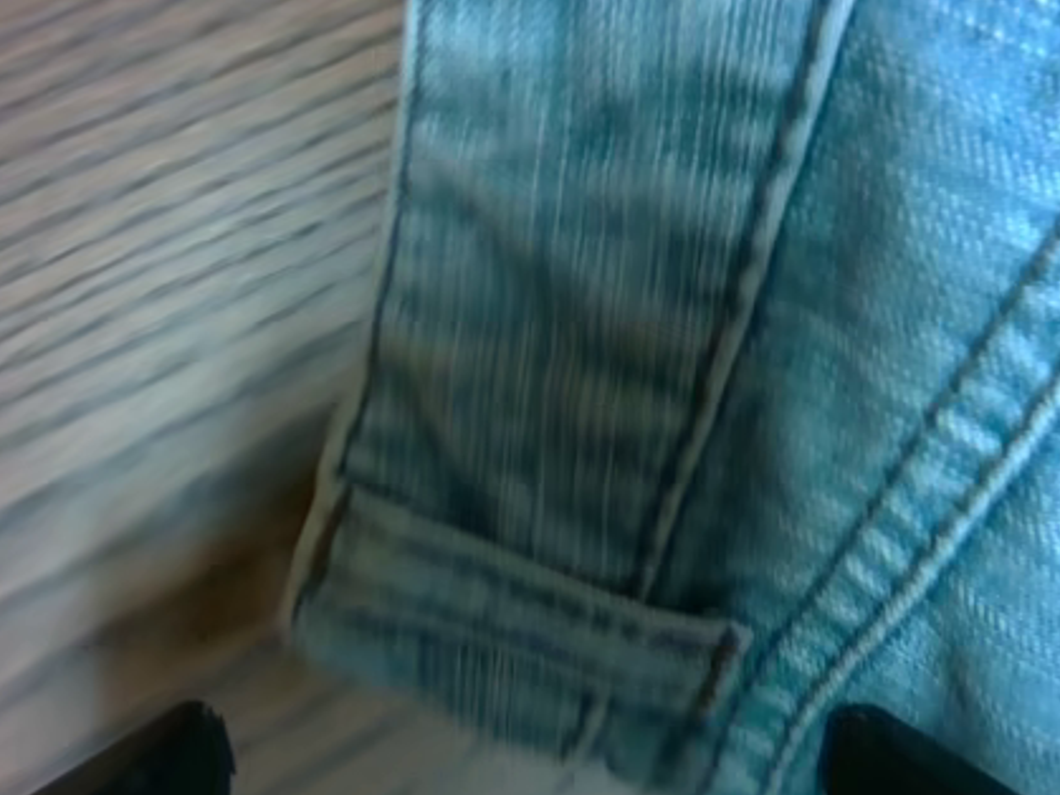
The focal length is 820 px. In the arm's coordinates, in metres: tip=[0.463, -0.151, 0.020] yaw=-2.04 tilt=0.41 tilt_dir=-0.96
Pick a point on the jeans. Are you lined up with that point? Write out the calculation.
Jeans: at (863, 378)
Spot straight below the gripper: (496, 687)
Error right in the image ≈ 0.049 m
Error up in the image ≈ 0.044 m
Image right, in the arm's axes = (cos(yaw), sin(yaw)) = (cos(-2.04), sin(-2.04)) = (-0.452, -0.892)
Image up, in the arm's axes = (-sin(yaw), cos(yaw)) = (0.892, -0.452)
Move = error right * image right + error up * image up = 0.049 * (-0.452, -0.892) + 0.044 * (0.892, -0.452) = (0.017, -0.064) m
Goal = tip + move = (0.463, -0.151) + (0.017, -0.064) = (0.480, -0.215) m
Length of the move = sqrt(0.017^2 + (-0.064)^2) = 0.066 m
Lined up (within 0.02 m)? 0.066 >= 0.02, so no
